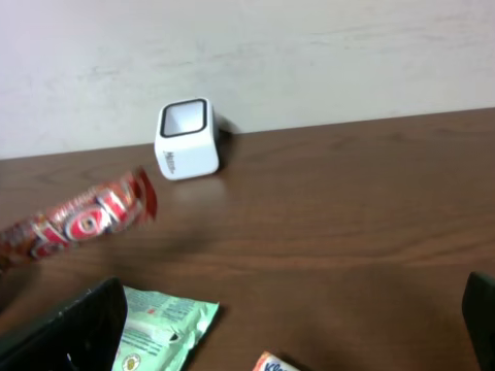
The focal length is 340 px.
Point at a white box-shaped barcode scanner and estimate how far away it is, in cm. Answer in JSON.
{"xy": [187, 130], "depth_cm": 49.4}
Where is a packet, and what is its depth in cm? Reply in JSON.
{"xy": [168, 319], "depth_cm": 26.1}
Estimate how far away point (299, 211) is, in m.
0.392
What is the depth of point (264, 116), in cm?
59.9
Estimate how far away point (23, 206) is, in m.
0.514
